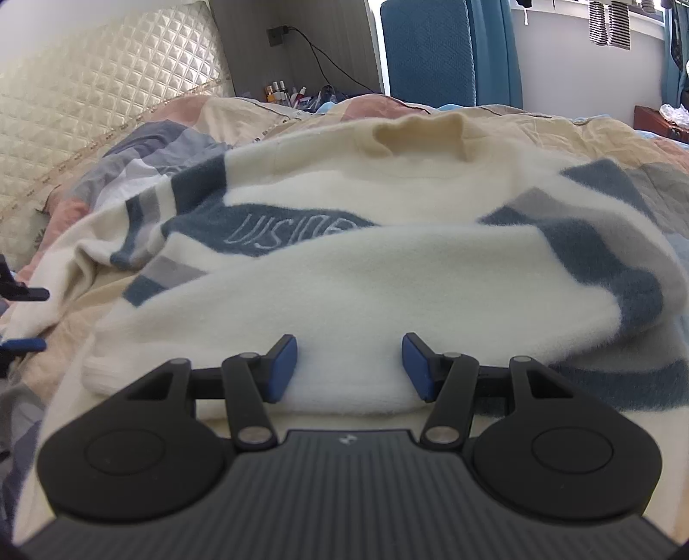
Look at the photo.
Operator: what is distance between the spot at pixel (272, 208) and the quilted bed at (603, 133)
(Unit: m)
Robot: 0.515
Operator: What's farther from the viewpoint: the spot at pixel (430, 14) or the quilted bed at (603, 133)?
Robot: spot at pixel (430, 14)
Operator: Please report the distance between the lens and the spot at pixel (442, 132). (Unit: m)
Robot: 0.371
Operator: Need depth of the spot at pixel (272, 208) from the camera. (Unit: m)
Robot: 0.333
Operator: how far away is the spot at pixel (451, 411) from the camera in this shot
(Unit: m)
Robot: 0.065
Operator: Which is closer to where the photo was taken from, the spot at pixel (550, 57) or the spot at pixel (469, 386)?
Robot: spot at pixel (469, 386)
